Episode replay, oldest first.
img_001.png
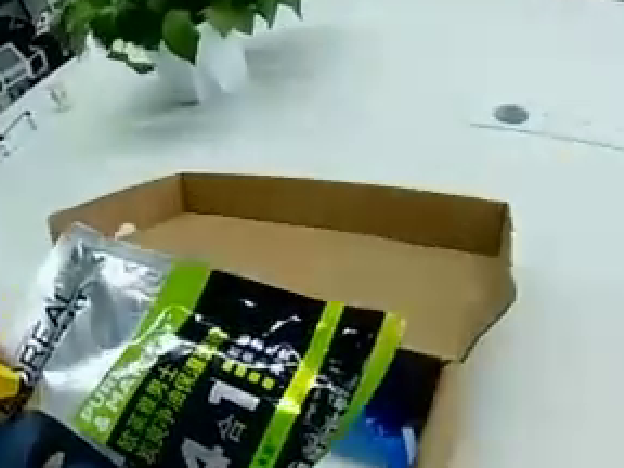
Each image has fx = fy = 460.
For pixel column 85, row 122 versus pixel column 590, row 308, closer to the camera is pixel column 590, row 308.
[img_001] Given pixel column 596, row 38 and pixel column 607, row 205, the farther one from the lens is pixel column 596, row 38.
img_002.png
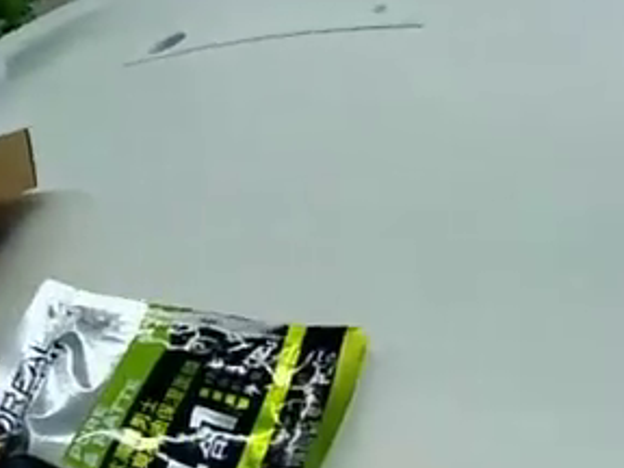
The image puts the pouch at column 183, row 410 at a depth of 5.6 inches.
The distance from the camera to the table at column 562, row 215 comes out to 6.6 inches.
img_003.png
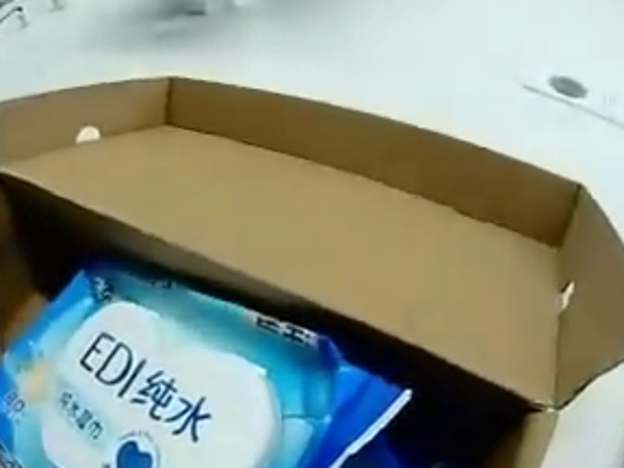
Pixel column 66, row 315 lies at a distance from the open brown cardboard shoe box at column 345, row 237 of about 5.2 inches.
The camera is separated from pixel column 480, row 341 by 5.1 inches.
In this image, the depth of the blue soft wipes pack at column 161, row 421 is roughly 5.3 inches.
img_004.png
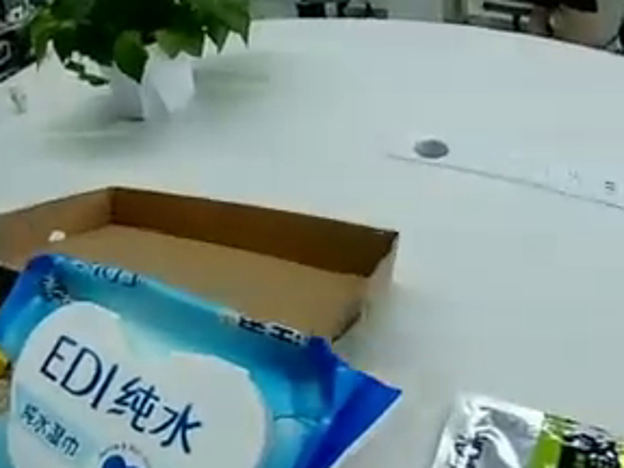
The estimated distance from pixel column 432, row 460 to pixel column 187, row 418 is 7.3 inches.
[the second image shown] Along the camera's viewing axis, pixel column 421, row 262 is 6.6 inches out.
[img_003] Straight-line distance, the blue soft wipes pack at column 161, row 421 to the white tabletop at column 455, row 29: 19.6 inches.
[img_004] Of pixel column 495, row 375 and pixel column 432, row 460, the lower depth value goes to pixel column 432, row 460.
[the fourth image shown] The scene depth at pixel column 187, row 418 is 5.0 inches.
